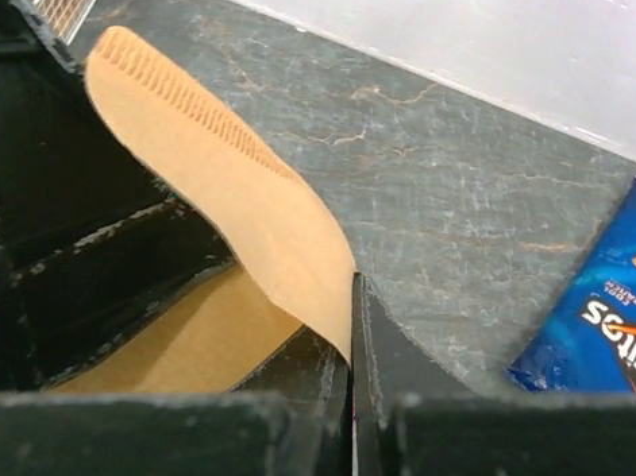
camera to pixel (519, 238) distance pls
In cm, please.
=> 59.4
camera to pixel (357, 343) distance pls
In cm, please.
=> 10.0
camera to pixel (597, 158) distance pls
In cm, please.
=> 65.9
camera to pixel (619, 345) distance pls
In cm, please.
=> 51.7
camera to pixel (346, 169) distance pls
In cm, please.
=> 58.5
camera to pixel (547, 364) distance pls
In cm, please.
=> 50.0
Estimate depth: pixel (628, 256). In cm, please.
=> 56.5
